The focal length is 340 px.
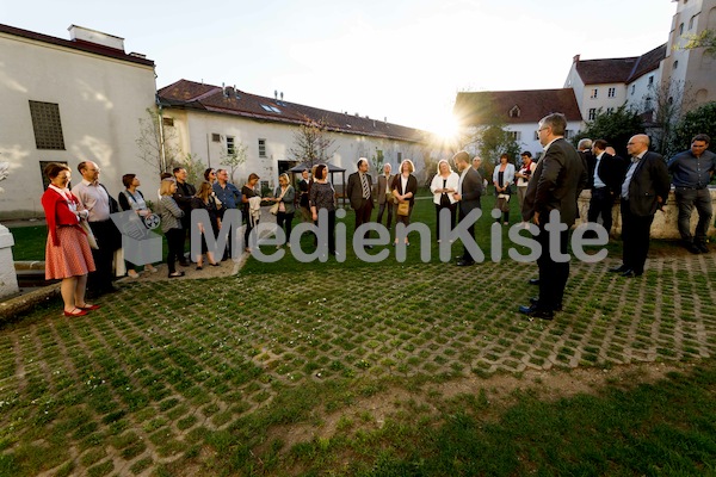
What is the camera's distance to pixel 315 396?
2.79 metres

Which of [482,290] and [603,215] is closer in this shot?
[482,290]

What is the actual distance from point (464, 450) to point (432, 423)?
12.2 inches

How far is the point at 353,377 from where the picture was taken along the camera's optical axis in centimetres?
305

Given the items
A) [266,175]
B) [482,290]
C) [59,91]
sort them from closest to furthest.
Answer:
[482,290] → [59,91] → [266,175]

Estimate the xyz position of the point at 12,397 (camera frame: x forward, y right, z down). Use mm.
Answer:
(2908, -2976, 1372)

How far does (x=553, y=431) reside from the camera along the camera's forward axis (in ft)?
7.59

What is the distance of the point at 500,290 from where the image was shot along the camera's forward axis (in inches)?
205

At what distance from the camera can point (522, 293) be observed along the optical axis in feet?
16.6

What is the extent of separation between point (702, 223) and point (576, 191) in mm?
5315

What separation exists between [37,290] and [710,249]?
40.0 ft

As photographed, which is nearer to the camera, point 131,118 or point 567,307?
point 567,307

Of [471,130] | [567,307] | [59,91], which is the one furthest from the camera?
[471,130]

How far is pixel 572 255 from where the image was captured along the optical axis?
701 centimetres

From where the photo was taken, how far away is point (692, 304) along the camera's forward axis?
437 centimetres

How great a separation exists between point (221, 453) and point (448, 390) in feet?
5.78

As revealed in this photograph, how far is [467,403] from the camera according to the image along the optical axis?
264 centimetres

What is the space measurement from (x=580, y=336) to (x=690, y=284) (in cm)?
300

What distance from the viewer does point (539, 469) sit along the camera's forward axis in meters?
2.02

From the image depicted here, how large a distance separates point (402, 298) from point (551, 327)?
1.92 meters

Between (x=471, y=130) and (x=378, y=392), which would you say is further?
(x=471, y=130)

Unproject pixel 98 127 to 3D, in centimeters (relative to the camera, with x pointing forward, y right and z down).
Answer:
(2047, -1574, -676)

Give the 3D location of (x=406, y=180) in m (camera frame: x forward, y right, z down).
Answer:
(8.23, 1.18, -1.41)
